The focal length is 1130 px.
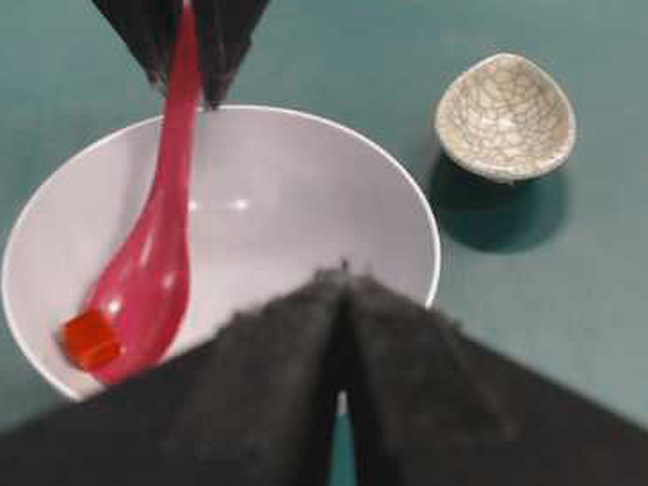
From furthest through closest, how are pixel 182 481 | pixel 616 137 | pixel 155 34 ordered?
pixel 616 137, pixel 155 34, pixel 182 481

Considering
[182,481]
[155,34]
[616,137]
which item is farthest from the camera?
[616,137]

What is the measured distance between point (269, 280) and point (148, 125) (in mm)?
75

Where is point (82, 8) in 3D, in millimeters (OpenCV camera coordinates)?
(-124, -121, 585)

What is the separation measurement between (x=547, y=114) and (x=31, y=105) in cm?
23.8

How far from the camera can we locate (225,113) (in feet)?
1.45

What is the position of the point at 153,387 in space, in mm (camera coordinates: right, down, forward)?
(-12, 10, 78)

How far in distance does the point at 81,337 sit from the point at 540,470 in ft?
1.10

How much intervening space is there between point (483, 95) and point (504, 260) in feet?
0.27

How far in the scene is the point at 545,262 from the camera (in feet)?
1.54

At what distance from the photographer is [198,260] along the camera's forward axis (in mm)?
444

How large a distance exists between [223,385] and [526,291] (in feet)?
1.28

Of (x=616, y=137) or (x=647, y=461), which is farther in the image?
(x=616, y=137)

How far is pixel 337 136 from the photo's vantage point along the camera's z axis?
43.9 centimetres

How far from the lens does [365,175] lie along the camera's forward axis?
0.43m

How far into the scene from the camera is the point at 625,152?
0.51 metres

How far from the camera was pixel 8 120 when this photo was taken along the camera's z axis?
20.71 inches

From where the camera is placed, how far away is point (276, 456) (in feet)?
0.23

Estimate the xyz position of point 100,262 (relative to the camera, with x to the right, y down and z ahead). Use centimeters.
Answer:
(-8.3, 0.7, 42.4)

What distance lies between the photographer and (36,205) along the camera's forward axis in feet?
1.32

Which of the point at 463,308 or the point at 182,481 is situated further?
the point at 463,308

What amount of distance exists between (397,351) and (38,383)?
0.36 m

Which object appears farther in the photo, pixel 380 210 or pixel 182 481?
pixel 380 210
